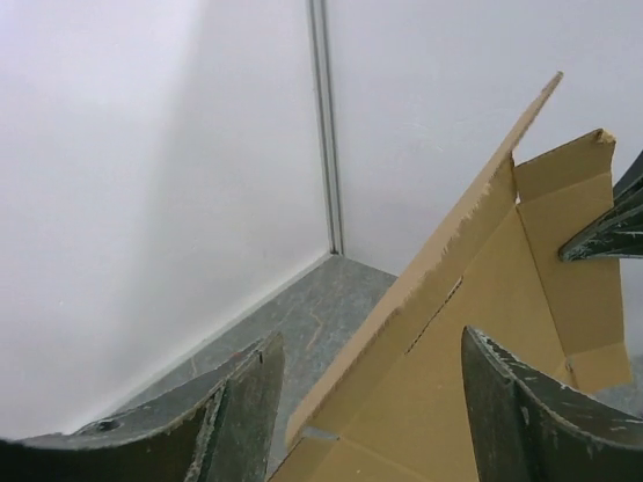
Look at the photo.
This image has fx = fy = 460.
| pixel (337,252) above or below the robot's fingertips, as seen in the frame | above |
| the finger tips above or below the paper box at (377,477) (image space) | above |
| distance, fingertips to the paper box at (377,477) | 195 millimetres |
